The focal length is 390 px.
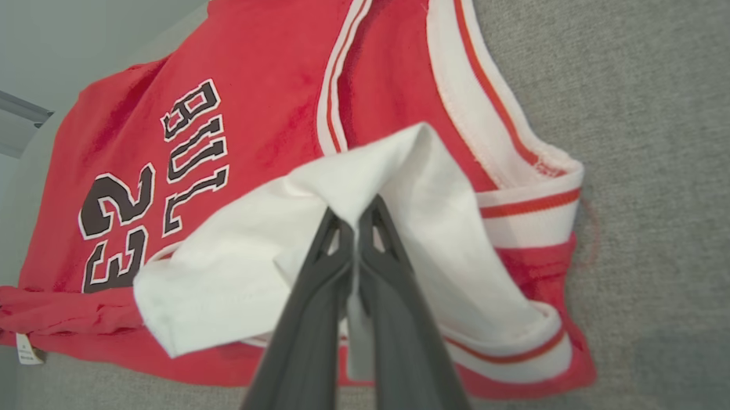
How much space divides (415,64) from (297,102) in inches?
2.54

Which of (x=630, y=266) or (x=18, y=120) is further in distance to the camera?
(x=18, y=120)

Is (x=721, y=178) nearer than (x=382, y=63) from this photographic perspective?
Yes

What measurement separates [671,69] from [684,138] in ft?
0.077

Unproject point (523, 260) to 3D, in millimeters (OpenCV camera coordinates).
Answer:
(46, 16, 118)

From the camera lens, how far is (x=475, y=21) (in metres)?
0.152

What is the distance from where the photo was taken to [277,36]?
20.8 cm

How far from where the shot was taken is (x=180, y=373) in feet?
0.632

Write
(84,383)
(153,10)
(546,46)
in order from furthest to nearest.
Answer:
(153,10)
(84,383)
(546,46)

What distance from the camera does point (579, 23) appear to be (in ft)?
0.449

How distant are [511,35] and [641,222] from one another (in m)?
0.081

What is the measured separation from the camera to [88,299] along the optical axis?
0.784 feet

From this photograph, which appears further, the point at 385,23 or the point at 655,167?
the point at 385,23

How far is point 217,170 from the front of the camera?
0.209 m

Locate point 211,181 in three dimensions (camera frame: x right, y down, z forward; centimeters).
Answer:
(-8.7, -1.3, 21.0)

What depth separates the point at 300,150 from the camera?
0.183 metres

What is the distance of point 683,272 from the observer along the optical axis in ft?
0.352

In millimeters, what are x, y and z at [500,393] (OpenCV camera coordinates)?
(39, 55, 119)

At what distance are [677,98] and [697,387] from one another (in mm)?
80

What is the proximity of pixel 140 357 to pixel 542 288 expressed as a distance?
0.685 ft

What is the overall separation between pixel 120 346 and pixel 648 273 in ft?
0.844

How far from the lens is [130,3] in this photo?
0.588 meters

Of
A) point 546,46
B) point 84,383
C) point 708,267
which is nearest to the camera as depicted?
point 708,267
